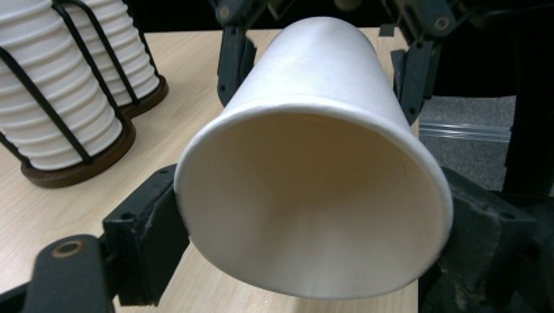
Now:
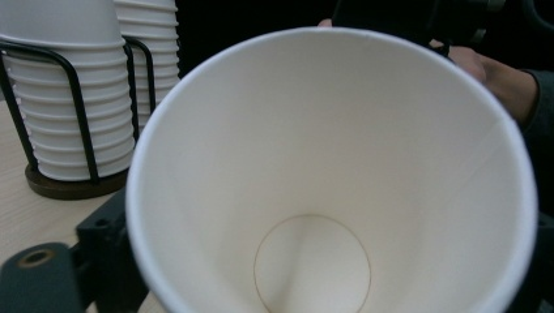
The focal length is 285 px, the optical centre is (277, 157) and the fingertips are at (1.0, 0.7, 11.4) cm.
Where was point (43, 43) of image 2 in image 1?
out of view
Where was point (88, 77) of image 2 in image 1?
[26, 55]
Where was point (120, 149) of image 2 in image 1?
[100, 122]
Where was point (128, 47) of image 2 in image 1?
[61, 8]
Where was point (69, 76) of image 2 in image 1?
[5, 59]
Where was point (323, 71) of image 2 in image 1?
out of view
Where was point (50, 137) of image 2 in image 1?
[24, 130]
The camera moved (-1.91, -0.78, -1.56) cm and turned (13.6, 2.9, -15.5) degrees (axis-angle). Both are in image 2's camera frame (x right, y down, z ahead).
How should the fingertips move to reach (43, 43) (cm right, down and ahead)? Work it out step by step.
Same point in image 1: out of view, so can't triangulate
Estimated depth ≈ 21.0 cm
Right of the camera ≈ -17.4 cm
Down from the camera ≈ -8.5 cm
Offset = (right, down, depth) - fingertips = (-17.4, -8.5, 21.0) - (1.0, 0.7, 11.4) = (-18.4, -9.2, 9.6) cm
Between the fingers? no
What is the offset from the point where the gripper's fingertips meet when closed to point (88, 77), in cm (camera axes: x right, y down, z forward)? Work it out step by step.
Same point in image 1: (26, 55)
Lens distortion: small
Without the rotation = (26, 55) rotated by (-13.6, -2.9, 15.5) degrees = (48, 62)
Disparity in x = 48 - 88 = -40 px
Pixels from centre = 48 - 277 = -229 px
Depth = (focal length × move right - pixels from centre × move ahead) / disparity = (285 × (-1.91) - (-229) × (-1.56)) / (-40) = (-544.35 - 357.24) / (-40) = -901.59 / (-40) = 22.5 cm
Right of the camera ≈ -15.1 cm
Down from the camera ≈ -6.4 cm
Offset = (right, down, depth) - fingertips = (-15.1, -6.4, 22.5) - (1.0, 0.7, 11.4) = (-16.1, -7.1, 11.1) cm
Between the fingers? no
